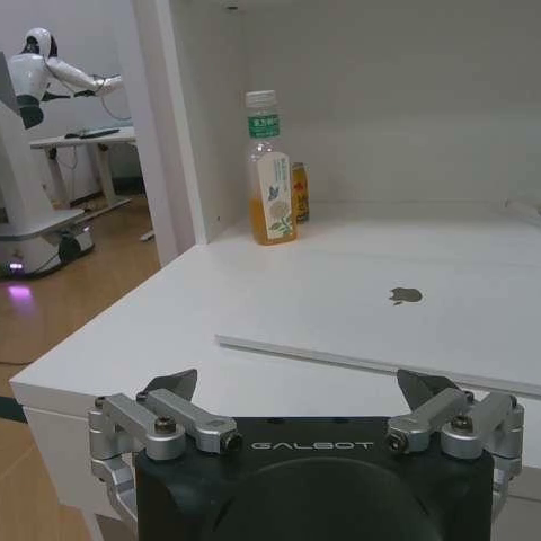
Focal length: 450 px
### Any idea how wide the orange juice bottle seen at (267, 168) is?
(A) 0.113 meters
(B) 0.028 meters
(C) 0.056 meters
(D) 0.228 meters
(C) 0.056 meters

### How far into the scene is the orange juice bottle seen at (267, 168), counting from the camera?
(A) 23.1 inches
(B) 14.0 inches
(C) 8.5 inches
(A) 23.1 inches

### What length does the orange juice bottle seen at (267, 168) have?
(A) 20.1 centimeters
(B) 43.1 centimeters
(A) 20.1 centimeters

